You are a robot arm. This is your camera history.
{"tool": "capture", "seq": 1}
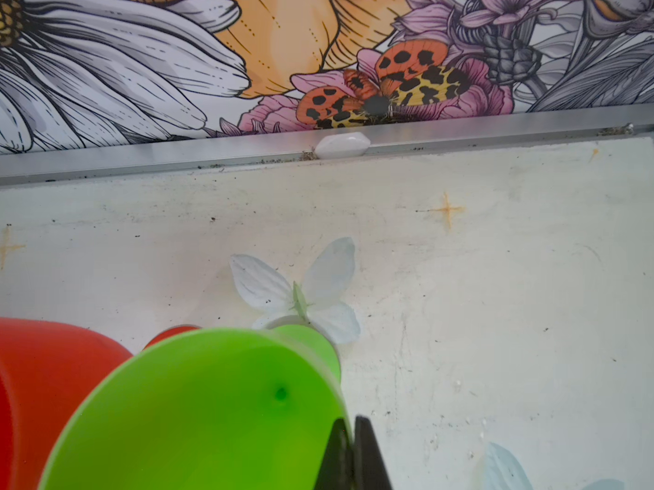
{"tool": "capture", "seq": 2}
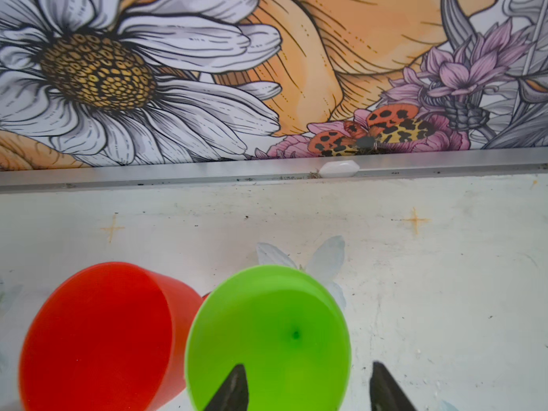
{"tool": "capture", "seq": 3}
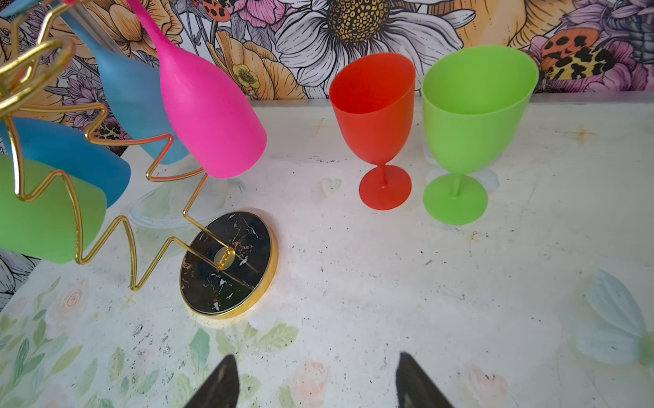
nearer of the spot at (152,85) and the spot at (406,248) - The spot at (152,85).
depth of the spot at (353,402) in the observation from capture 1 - 23 cm.
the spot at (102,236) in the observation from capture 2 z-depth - 37 cm.
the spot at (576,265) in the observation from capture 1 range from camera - 25 cm.
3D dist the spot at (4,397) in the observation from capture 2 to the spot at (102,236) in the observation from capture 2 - 19 cm.
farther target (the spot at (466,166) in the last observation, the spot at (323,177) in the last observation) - The spot at (323,177) in the last observation.
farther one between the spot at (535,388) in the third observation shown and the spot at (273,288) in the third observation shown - The spot at (273,288) in the third observation shown.
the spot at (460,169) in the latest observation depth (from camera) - 27 cm.
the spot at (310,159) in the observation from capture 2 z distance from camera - 36 cm.
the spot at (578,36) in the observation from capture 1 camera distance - 22 cm.
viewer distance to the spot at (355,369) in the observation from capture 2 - 26 cm.
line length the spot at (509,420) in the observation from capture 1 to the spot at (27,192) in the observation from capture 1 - 44 cm.
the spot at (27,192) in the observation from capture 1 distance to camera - 30 cm.
